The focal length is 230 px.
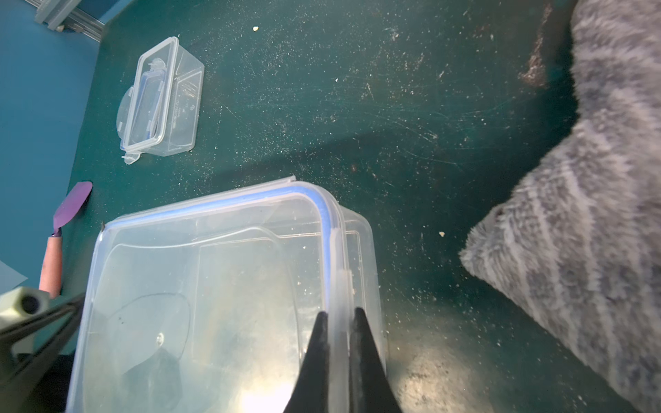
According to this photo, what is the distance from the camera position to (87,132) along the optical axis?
1.641ft

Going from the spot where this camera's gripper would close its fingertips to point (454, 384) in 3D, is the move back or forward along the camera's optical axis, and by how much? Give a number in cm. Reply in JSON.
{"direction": "forward", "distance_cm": 4.8}

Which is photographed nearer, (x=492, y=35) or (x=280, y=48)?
(x=492, y=35)

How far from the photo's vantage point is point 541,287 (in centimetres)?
10.8

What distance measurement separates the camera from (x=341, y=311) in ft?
0.28

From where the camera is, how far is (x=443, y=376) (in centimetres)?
14.6

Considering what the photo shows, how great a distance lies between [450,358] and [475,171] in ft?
0.38

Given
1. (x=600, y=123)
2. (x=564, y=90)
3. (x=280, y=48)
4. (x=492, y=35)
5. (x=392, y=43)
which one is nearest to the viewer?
(x=600, y=123)

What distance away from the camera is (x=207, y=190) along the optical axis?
0.916 ft

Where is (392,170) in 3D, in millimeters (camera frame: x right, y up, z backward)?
(48, 18, -183)

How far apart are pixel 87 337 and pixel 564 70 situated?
1.215 feet

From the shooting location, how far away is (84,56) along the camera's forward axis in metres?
0.56

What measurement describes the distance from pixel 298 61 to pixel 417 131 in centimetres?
15.0

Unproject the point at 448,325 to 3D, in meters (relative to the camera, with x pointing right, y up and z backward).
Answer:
(0.076, -0.078, -0.149)

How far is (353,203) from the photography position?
193mm

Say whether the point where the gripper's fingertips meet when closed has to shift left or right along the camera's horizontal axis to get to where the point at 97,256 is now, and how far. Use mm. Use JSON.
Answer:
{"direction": "left", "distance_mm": 185}

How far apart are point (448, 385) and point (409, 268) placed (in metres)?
0.07

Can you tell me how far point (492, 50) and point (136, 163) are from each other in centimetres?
47.9

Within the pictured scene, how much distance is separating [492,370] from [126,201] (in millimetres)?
482

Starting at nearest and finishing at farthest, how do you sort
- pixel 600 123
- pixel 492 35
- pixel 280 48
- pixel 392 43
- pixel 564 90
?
pixel 600 123 < pixel 564 90 < pixel 492 35 < pixel 392 43 < pixel 280 48

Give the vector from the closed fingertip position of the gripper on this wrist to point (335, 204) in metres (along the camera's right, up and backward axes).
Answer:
(-0.003, 0.047, -0.010)

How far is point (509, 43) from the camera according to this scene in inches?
6.34

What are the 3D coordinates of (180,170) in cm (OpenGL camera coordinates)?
(-20.4, 3.1, -31.2)

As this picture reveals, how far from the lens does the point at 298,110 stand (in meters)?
0.24

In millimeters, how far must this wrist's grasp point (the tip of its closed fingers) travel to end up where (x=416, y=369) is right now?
96

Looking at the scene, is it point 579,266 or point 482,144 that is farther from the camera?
point 482,144
